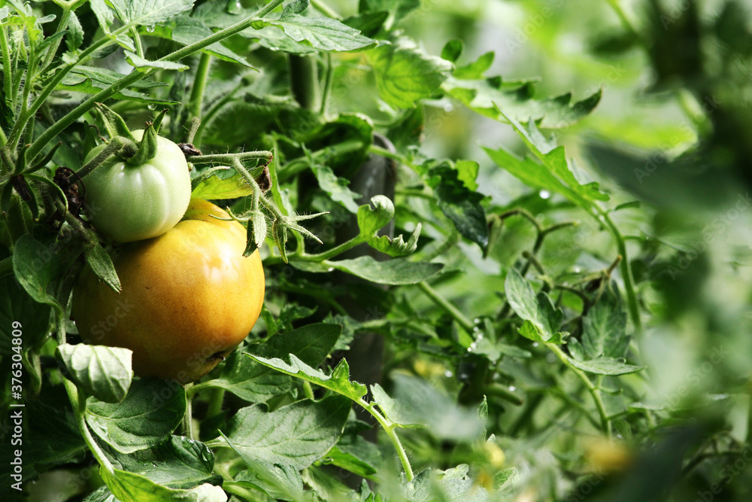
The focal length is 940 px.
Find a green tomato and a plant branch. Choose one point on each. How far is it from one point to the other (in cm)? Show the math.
Green tomato: at (139, 193), depth ~ 33.9 cm
Plant branch: at (587, 384), depth ~ 46.9 cm
Offset in the image plane ~ 20.9 cm
Depth offset = 46.9 - 33.9 = 13.0 cm
Straight-line distance = sqrt(offset in the image plane**2 + depth offset**2) = sqrt(20.9**2 + 13.0**2) = 24.6 cm
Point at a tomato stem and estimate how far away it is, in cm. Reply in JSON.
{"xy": [82, 423], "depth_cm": 33.4}
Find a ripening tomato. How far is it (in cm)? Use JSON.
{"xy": [177, 297], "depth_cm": 35.2}
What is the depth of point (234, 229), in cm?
37.9
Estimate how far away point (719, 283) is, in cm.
22.0
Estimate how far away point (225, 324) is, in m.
0.36
